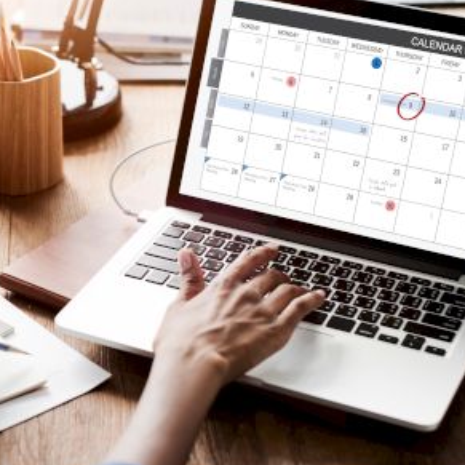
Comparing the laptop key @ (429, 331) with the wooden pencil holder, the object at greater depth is the wooden pencil holder.
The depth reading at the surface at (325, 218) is one hundred twenty-six centimetres.
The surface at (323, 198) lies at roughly one hundred twenty-six centimetres from the camera.
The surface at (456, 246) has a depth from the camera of one hundred twenty-three centimetres.
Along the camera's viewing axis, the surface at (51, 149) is one hundred thirty-nine centimetres out.
